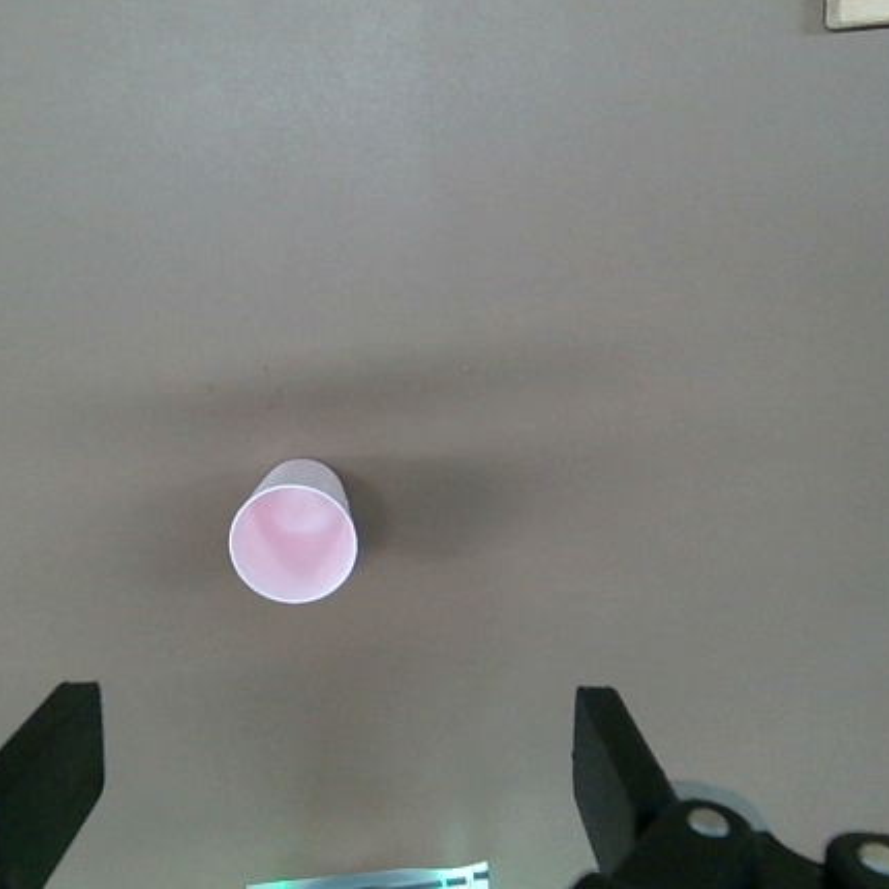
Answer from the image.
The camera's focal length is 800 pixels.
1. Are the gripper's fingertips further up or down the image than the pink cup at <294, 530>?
In the image, the gripper's fingertips appear further down.
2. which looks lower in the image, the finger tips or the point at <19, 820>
In the image, the point at <19, 820> appears lower than the finger tips.
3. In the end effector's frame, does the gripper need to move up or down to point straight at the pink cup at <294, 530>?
In the gripper's frame, pointing straight at the pink cup at <294, 530> requires the gripper to move down.
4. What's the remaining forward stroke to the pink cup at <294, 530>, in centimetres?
The forward offset of the pink cup at <294, 530> from the gripper's fingertips along the approach axis is 38.0 cm.
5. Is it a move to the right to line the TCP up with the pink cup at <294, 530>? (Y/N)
N.
